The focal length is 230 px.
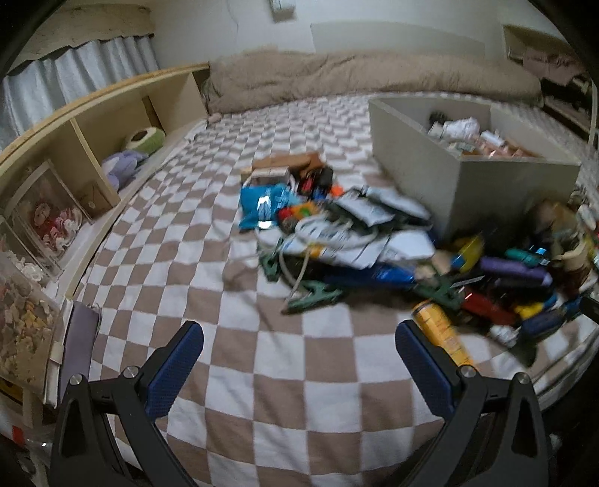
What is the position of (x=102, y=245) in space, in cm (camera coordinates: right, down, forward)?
(-38.4, -2.2, 33.2)

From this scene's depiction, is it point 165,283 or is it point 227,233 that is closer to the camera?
point 165,283

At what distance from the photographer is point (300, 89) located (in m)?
0.793

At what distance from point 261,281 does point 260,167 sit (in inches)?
8.00

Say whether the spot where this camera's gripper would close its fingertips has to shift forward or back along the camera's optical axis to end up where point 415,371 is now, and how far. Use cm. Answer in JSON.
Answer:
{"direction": "back", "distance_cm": 4.7}

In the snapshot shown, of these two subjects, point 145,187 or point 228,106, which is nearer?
point 145,187

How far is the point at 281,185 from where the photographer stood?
309 mm

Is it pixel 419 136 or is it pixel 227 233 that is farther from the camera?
pixel 227 233

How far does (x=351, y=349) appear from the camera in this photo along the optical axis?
0.536ft

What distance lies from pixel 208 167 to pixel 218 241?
0.917ft

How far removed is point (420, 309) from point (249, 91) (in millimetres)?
1012

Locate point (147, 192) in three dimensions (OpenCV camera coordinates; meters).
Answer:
(-0.343, -0.147, 0.432)

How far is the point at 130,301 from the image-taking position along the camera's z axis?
0.227 m

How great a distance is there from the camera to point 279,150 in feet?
1.527

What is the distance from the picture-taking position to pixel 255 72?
747 millimetres

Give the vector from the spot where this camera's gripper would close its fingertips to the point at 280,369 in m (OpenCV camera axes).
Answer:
(-0.012, 0.050, 0.030)

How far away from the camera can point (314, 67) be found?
76.9 cm

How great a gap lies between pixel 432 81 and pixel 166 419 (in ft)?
4.255

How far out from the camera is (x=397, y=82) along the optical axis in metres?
0.724

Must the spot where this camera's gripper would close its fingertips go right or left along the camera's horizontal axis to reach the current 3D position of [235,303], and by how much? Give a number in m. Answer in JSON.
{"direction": "left", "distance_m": 0.058}

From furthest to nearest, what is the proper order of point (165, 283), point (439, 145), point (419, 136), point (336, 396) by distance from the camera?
point (165, 283), point (419, 136), point (439, 145), point (336, 396)

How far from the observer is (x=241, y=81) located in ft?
2.499

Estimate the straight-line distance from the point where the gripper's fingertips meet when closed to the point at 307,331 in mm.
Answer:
56

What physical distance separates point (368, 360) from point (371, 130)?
14.64 inches

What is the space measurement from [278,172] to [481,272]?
0.282 meters

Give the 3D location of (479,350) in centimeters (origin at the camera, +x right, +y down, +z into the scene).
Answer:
(15.1, 7.8, 13.4)

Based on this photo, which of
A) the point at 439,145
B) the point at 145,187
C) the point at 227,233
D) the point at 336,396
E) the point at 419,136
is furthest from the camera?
the point at 145,187
